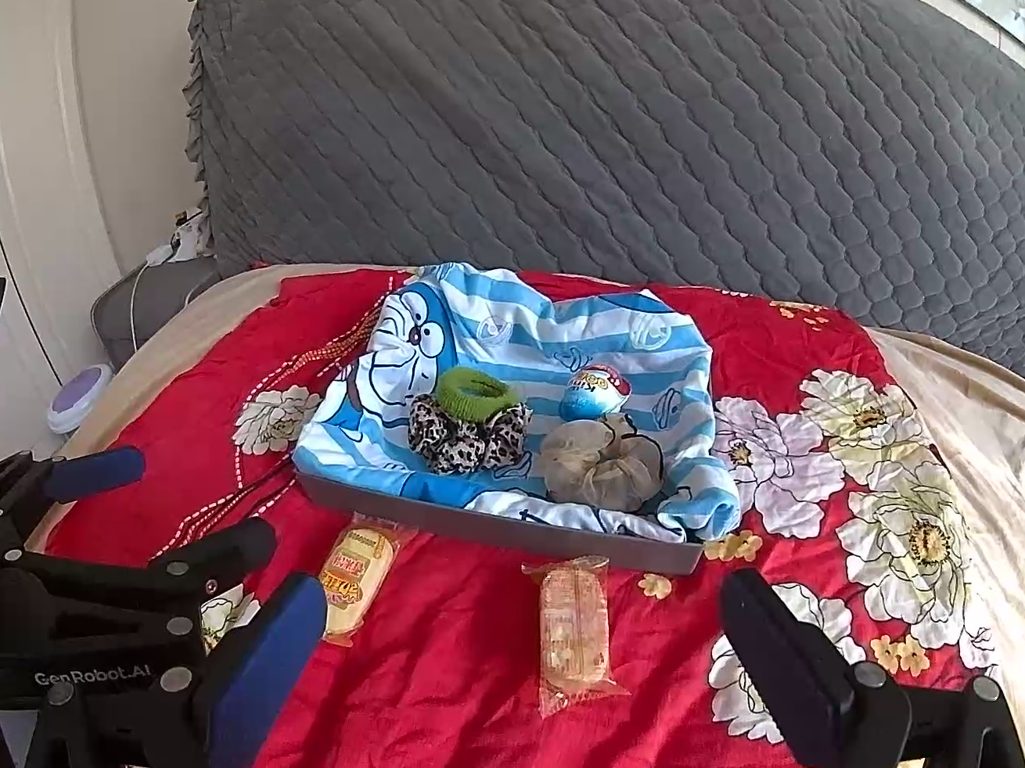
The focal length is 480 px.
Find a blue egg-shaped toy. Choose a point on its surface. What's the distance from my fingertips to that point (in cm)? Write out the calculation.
Where the fingertips would meet: pixel (531, 568), depth ≈ 12.9 cm
Blue egg-shaped toy: pixel (592, 390), depth ≈ 36.9 cm
Ahead = object depth - fingertip depth = 36.9 - 12.9 = 24.0 cm
Right of the fingertips ≈ 4.9 cm
Down from the fingertips ≈ -7.1 cm
Total distance = √(ahead² + right² + down²) = √(24.0² + 4.9² + (-7.1)²) = 25.5 cm
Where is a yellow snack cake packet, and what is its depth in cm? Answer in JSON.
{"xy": [355, 576], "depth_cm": 28.8}
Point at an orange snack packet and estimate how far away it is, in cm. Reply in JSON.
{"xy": [573, 624], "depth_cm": 25.3}
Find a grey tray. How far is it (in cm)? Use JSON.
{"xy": [501, 522], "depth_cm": 30.3}
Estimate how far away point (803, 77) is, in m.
0.43
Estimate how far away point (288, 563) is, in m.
0.31
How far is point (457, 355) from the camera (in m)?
0.47
